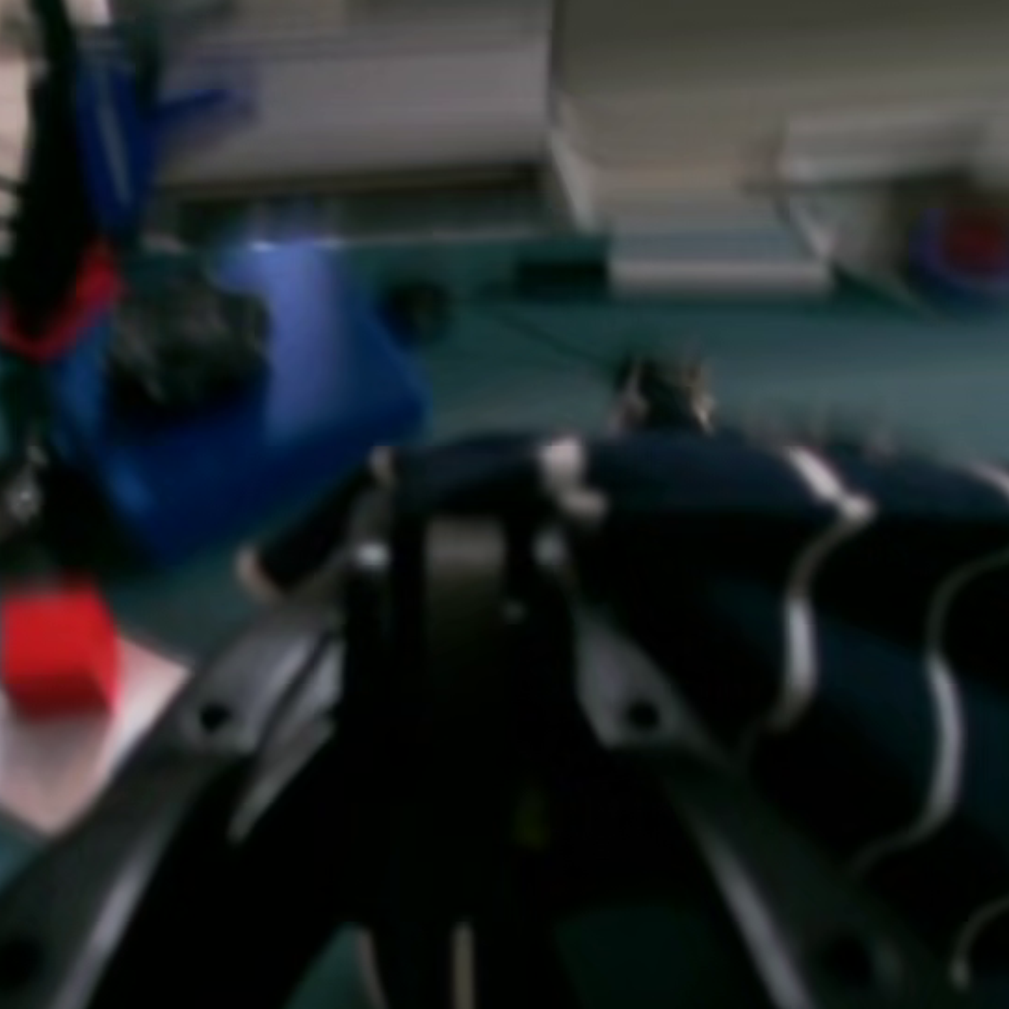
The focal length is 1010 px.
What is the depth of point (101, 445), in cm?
37.0
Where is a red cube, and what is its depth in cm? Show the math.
Location: (56, 645)
Endpoints: (53, 588), (62, 714)
Span in the image = sqrt((62 - 53)**2 + (714 - 588)**2) = 126 px
Actual span ~ 4.3 cm
Distance from the camera = focal length * actual span / span in the image = 1010 * 4.3 / 126 = 34.5 cm
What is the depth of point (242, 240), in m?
0.474
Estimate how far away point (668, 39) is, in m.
0.506
